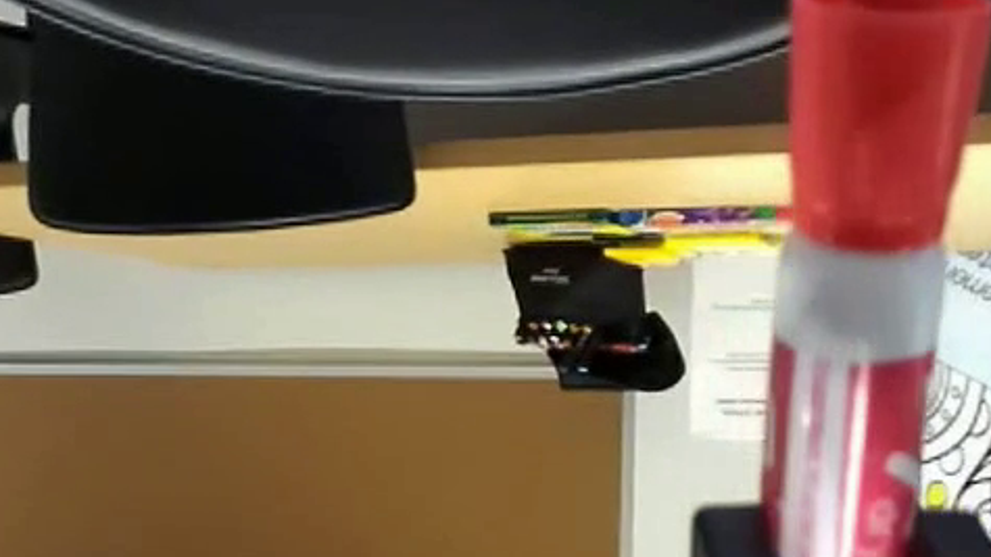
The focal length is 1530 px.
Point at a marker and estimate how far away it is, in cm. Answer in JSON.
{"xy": [877, 153], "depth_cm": 14.4}
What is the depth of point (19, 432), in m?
2.76
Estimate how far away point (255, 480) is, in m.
2.61
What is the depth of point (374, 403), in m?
2.54
